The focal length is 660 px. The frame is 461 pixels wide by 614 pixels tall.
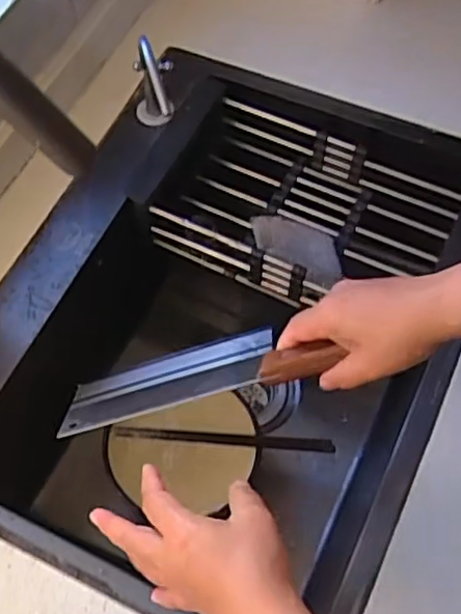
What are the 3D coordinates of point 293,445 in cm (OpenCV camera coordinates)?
(6.9, 15.4, 72.9)

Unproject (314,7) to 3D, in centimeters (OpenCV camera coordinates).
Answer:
(10.8, -39.1, 90.8)

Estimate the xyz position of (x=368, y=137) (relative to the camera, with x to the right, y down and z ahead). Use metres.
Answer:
(0.155, -0.191, 0.779)

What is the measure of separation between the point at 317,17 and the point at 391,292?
58.2 centimetres

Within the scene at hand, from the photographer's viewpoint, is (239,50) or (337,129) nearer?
(337,129)

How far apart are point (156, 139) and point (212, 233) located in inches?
5.33

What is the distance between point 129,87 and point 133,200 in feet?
0.56

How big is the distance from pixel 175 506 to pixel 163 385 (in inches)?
6.28

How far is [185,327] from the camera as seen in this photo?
3.334 feet

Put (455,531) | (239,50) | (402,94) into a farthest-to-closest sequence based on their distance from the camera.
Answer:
(402,94), (239,50), (455,531)

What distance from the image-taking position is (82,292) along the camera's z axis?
0.81 meters

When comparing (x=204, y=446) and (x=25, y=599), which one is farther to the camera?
(x=204, y=446)

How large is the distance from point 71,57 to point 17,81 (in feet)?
1.69

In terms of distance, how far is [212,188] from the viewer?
0.84m

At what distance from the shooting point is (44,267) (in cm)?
68.7

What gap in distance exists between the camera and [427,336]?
46.3 cm

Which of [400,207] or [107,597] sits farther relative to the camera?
[400,207]

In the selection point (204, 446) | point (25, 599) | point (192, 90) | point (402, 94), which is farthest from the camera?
point (402, 94)

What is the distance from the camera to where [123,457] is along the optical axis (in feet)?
2.34

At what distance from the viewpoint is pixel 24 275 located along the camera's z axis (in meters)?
0.68

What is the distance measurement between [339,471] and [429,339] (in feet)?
1.20

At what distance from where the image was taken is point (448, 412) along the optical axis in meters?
0.62

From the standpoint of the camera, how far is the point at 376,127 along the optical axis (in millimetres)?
778
